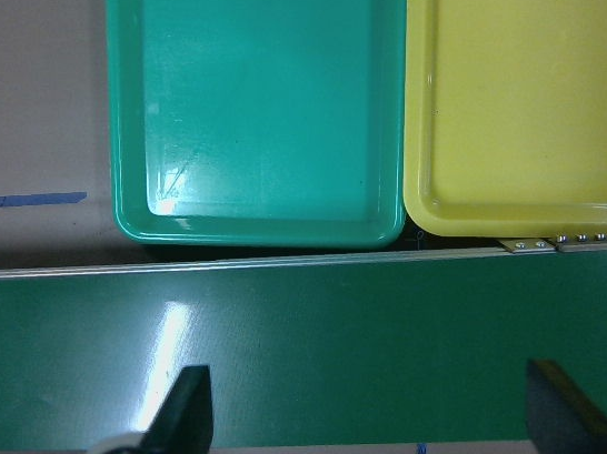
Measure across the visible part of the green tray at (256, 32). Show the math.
Real size ≈ 24.8 cm
Opposite edges: (110, 83), (402, 83)
Size in the image = 402 - 110 = 292 px
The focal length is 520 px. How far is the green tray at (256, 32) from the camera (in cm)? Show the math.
Distance = focal length · real size / size in the image = 520 · 24.8 / 292 = 44.2 cm
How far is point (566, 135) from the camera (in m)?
0.442
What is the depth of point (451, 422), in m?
0.408
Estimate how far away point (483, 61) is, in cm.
43.8
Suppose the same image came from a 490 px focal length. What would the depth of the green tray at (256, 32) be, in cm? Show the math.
Distance = focal length · real size / size in the image = 490 · 24.8 / 292 = 41.6 cm
